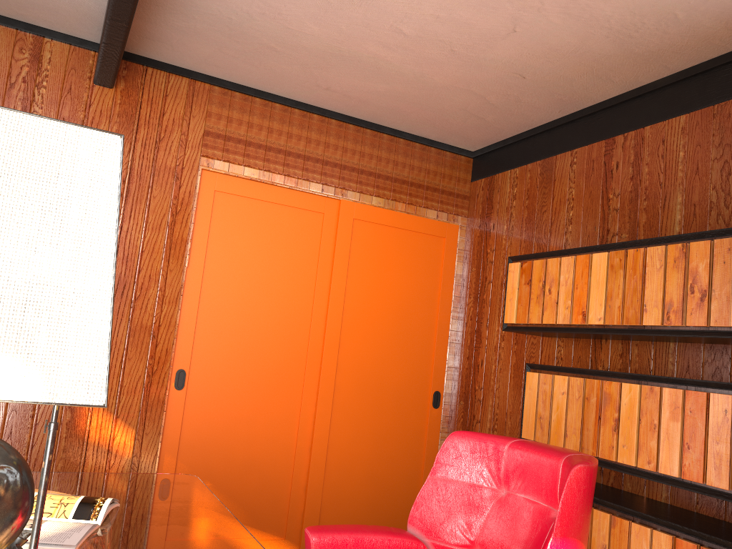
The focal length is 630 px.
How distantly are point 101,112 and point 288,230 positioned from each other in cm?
116

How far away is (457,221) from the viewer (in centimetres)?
421

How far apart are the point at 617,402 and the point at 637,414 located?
0.10 metres

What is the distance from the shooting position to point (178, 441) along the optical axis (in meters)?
3.35

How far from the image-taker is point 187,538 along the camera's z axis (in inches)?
65.9

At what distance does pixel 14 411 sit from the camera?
2.99m

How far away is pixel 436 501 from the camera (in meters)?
1.98

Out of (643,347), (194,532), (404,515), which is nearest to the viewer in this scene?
(194,532)

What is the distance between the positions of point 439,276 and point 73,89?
93.1 inches

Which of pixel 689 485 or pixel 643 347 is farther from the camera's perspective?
pixel 643 347

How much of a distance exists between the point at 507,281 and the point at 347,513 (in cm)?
168

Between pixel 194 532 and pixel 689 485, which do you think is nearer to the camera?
pixel 194 532

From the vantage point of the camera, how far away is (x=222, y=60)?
3.27m

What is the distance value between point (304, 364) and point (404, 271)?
866 mm

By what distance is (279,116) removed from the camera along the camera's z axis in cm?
367

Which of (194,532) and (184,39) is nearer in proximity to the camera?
(194,532)

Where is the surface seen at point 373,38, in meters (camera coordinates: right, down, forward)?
(0.03, -1.07, 2.88)

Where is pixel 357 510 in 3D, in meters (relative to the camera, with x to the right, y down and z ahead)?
(-0.05, 1.40, 3.77)

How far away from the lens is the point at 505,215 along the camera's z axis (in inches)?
152

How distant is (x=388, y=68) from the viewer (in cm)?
315

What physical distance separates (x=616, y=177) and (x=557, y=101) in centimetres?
53

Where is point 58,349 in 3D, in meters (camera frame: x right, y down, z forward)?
(-0.29, 0.07, 0.60)

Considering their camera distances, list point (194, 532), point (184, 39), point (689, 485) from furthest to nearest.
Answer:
point (184, 39), point (689, 485), point (194, 532)
